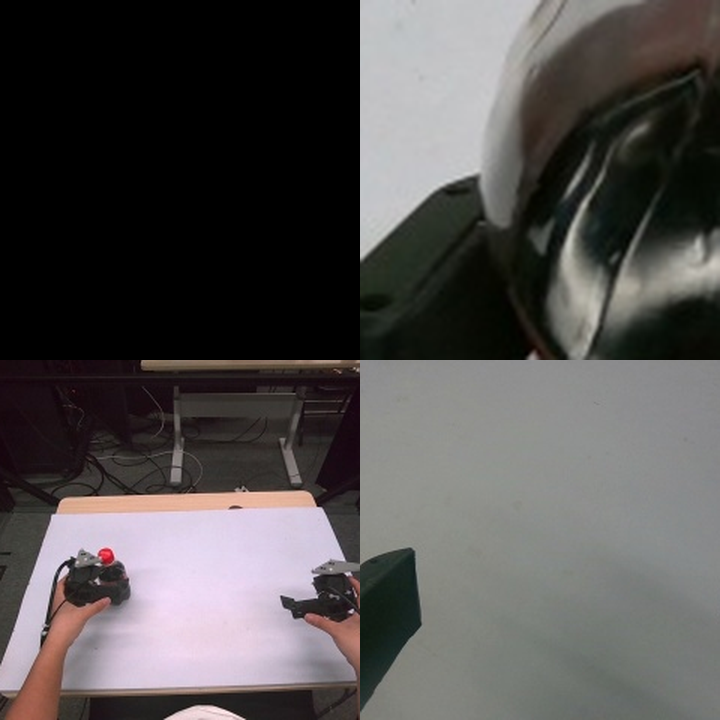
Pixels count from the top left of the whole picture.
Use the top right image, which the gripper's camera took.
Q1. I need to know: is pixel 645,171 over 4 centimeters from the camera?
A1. yes

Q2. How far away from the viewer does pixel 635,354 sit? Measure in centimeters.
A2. 6.7 centimeters

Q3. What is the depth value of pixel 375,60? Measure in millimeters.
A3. 229 millimeters

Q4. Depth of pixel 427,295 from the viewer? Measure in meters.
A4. 0.078 meters

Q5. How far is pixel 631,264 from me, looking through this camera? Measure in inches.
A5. 2.6 inches

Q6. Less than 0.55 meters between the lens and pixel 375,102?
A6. yes

